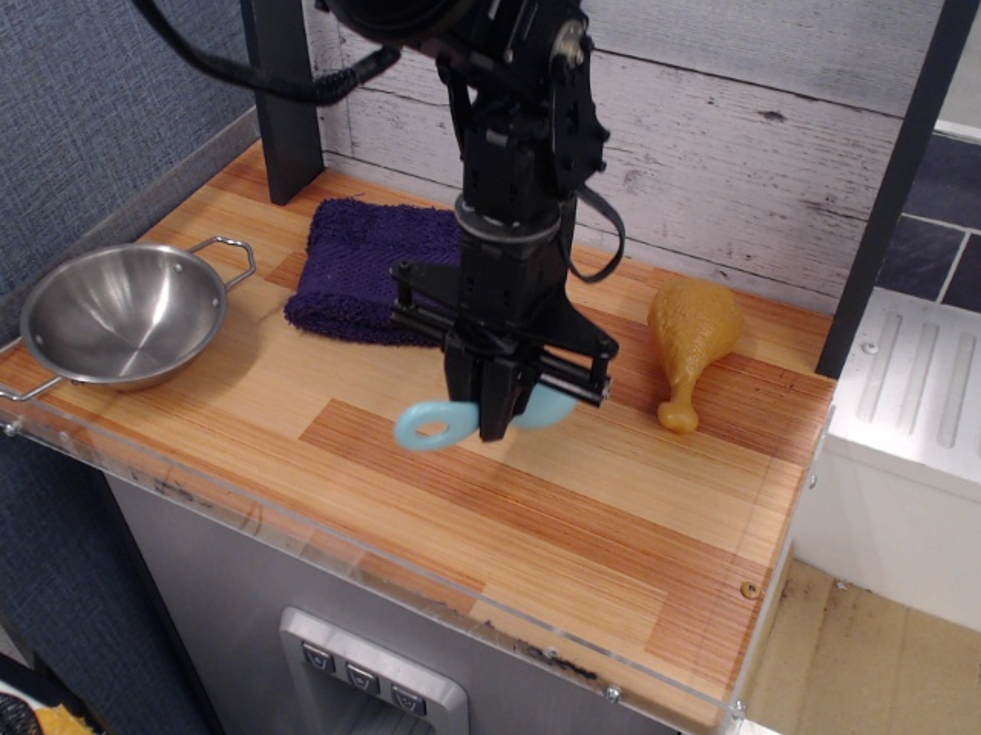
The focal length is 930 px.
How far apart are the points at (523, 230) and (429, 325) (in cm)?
7.9
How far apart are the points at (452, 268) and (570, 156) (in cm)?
8.9
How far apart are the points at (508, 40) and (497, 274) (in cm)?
10.5
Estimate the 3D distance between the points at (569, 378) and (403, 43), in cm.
17.4
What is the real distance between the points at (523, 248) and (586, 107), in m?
0.053
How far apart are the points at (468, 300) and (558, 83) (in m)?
0.103
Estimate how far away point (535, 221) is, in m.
0.337
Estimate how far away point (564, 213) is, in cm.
36.2
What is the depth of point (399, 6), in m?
0.222
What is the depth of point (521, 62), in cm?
27.1
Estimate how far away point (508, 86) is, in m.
0.274
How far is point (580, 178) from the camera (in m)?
0.336
